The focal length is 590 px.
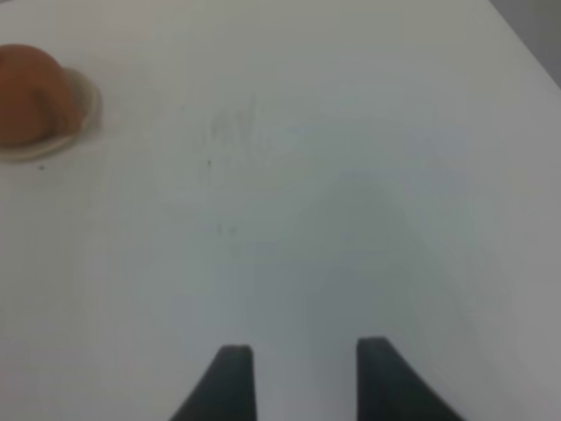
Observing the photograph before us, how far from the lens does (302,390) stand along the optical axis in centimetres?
35.4

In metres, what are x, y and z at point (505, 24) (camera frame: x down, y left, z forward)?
(-0.163, -0.196, 0.529)

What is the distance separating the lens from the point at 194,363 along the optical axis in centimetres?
37.5

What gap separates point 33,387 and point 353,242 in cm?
23.1

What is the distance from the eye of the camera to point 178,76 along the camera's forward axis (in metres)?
0.556

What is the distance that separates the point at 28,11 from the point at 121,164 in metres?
0.295

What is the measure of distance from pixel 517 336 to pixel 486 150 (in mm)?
151

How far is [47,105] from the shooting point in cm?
48.5

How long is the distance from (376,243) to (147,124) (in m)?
0.234

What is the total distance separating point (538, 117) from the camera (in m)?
0.460

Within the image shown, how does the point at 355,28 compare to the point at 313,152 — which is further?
the point at 355,28

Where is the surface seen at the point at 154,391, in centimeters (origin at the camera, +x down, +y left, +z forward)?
(11.2, 7.8, 36.7)

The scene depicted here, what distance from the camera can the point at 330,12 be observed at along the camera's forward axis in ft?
1.906

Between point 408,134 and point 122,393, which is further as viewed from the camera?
point 408,134

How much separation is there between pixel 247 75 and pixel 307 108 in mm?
75

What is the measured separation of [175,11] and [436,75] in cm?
28.4

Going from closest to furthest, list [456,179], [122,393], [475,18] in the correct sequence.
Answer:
[122,393] → [456,179] → [475,18]

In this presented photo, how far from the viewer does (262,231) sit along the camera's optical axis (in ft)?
1.414

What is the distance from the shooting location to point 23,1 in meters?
0.688

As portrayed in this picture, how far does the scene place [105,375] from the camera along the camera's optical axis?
0.379 meters

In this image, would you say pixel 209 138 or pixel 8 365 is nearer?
pixel 8 365

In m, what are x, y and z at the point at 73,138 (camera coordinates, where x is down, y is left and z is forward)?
(-0.063, 0.180, 0.520)

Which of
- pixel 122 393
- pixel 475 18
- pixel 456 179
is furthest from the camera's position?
pixel 475 18
